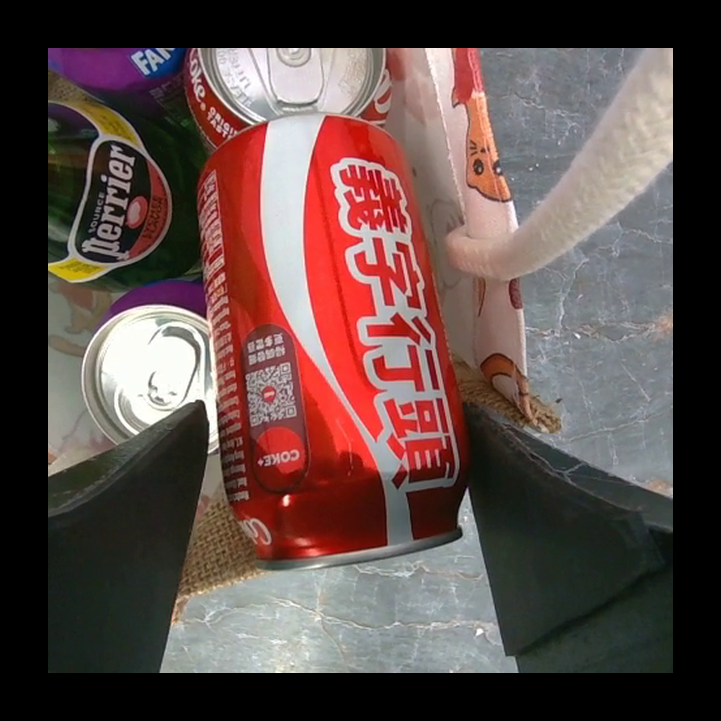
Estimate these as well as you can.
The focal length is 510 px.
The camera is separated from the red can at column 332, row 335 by 11.3 centimeters.
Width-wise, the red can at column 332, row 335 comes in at 5.8 centimeters.
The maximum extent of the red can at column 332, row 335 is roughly 10.5 centimeters.
